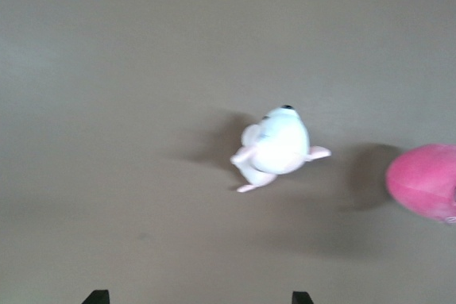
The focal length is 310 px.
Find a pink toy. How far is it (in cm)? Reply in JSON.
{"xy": [428, 178], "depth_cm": 56.9}
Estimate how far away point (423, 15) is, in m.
0.64
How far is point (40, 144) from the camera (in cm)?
57.1
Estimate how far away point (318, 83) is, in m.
0.64
